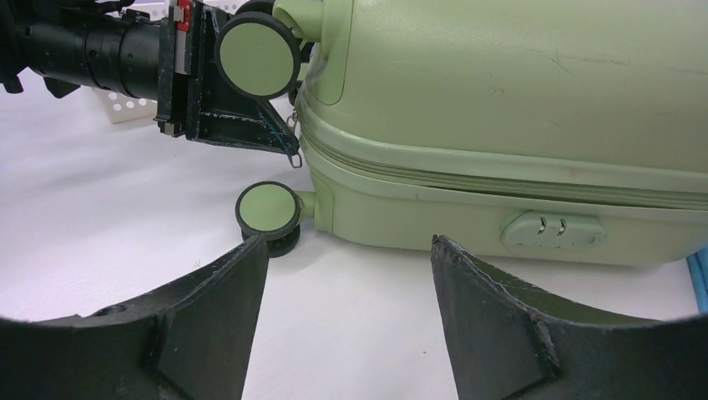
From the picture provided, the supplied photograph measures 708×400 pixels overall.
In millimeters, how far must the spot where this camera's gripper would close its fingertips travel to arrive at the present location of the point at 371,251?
193

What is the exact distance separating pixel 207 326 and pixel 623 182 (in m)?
0.285

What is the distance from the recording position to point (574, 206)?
267mm

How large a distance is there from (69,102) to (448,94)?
0.518 metres

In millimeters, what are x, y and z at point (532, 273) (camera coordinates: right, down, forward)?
(174, 70, 346)

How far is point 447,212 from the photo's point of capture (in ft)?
0.937

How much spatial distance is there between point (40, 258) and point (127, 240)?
6.5 centimetres

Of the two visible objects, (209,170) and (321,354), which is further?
(209,170)

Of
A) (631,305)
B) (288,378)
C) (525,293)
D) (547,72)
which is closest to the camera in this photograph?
(525,293)

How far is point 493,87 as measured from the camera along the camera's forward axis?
21.7 cm

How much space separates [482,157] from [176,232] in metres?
0.279

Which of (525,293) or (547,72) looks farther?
(547,72)

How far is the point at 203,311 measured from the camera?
8.4 cm

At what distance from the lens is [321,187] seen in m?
0.299

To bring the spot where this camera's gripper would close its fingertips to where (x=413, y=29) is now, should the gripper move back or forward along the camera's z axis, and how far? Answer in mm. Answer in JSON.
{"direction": "forward", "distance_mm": 60}

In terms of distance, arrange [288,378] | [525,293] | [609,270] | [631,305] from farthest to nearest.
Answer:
[609,270] > [631,305] > [288,378] > [525,293]

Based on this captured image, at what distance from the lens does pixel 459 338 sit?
0.358ft

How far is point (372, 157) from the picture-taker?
25.3cm

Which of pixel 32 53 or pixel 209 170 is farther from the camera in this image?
pixel 209 170

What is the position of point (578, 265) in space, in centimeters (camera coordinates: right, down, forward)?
(23.1, 6.6, 36.6)

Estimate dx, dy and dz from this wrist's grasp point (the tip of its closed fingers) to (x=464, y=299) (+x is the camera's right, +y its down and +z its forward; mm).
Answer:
(34, 12, -46)

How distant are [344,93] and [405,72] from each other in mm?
43

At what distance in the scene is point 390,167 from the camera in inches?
10.09

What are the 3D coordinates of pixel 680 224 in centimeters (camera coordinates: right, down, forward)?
(26.2, 1.9, 28.5)

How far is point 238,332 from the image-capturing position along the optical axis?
0.109m

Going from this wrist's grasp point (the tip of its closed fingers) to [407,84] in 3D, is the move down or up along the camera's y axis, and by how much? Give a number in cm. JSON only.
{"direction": "up", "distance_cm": 8.8}

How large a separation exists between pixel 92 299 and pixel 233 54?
0.221 meters
